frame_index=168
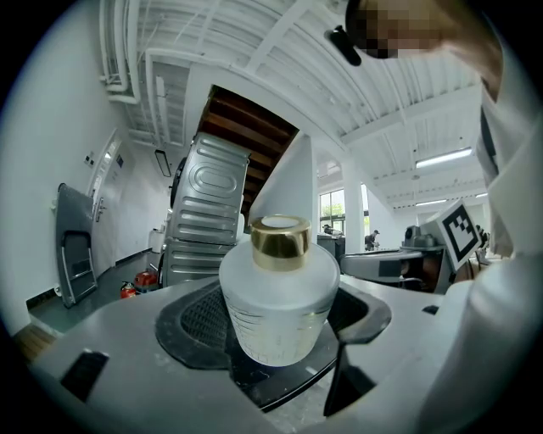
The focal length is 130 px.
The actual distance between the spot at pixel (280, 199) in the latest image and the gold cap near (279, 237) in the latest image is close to 1.87m.
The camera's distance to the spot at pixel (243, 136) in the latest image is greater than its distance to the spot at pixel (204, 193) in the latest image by 0.71m.
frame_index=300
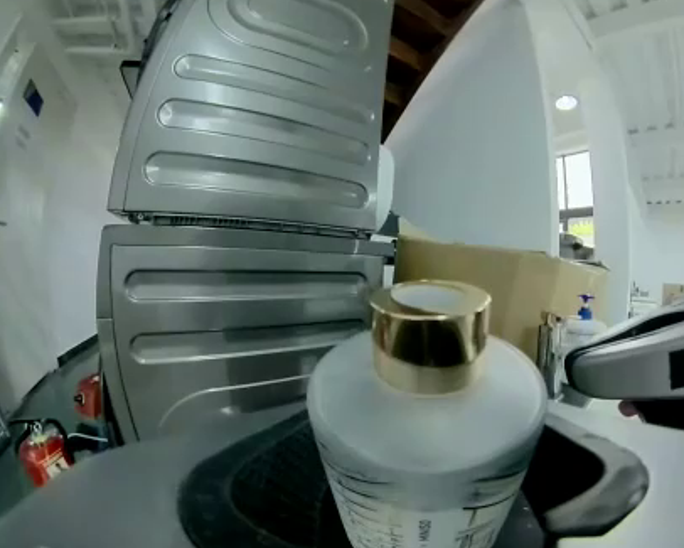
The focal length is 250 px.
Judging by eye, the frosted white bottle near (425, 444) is 0.05m from the camera.
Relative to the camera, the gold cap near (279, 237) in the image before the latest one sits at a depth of 0.06m.
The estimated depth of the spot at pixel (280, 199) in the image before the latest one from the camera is 1.91m.
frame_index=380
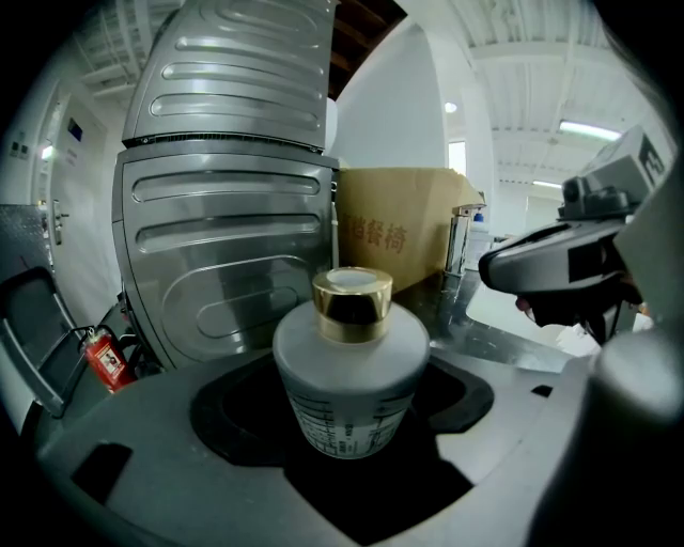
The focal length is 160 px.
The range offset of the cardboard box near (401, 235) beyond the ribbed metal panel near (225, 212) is 0.23m.
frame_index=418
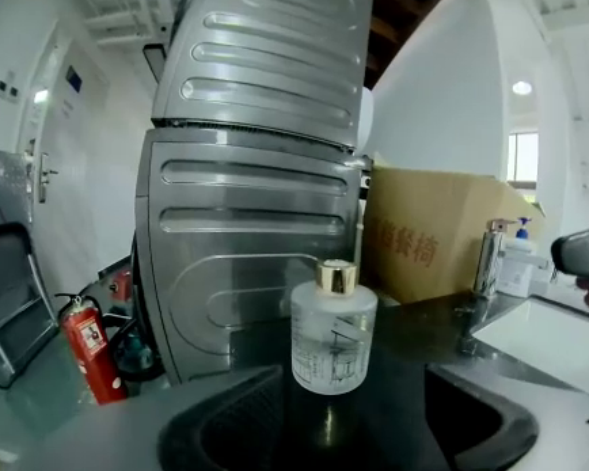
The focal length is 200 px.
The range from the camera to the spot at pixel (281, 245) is 0.48m.
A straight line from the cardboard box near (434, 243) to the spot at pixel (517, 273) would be 0.23m long.
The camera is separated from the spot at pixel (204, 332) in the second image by 0.40m.
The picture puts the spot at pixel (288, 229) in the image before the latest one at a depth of 0.37m.
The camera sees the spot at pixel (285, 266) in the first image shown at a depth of 0.07m.
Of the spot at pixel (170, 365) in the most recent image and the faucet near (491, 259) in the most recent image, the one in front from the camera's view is the faucet near (491, 259) in the most recent image.
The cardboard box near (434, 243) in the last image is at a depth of 0.47m.
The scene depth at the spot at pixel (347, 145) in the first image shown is 1.71m.
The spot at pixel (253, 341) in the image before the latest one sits 0.37m from the camera.
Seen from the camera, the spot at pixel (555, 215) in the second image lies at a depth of 0.81m.
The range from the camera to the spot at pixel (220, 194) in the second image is 0.40m.
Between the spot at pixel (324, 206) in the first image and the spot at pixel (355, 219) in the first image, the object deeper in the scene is the spot at pixel (324, 206) in the first image.
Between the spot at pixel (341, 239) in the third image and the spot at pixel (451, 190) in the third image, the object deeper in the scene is the spot at pixel (341, 239) in the third image.
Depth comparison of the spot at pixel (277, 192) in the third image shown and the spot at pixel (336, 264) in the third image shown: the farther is the spot at pixel (336, 264) in the third image shown.
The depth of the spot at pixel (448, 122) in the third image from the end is 1.31m.
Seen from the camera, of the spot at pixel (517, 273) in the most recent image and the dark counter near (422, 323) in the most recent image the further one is the spot at pixel (517, 273) in the most recent image.
